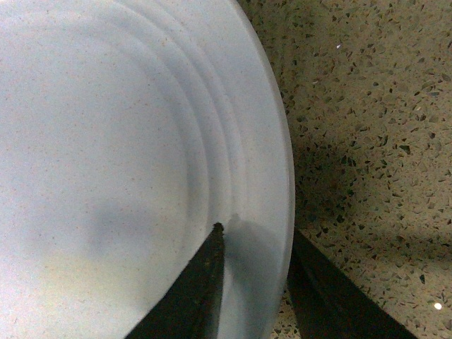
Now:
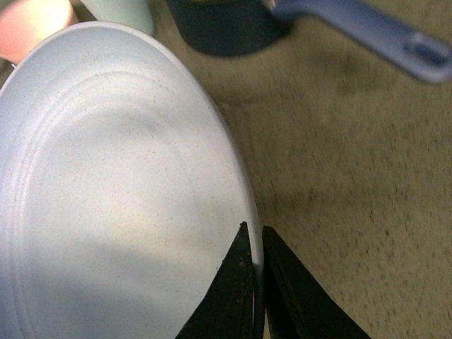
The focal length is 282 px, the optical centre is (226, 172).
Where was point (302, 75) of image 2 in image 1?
out of view
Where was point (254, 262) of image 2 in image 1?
on the gripper
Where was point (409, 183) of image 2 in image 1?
out of view
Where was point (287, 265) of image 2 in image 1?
on the gripper
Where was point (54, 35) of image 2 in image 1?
out of view
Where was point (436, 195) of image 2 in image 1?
out of view
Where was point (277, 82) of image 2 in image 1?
out of view
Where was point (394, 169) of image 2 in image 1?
out of view
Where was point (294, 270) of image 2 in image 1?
on the gripper
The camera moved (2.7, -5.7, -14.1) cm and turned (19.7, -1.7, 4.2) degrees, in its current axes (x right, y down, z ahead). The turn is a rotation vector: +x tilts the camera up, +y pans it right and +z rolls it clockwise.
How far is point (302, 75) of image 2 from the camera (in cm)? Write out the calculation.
In image 1: out of view, so can't triangulate
Estimated depth: about 31.0 cm
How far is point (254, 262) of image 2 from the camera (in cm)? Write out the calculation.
In image 1: it moves with the camera, so can't triangulate
Estimated depth: about 8.0 cm
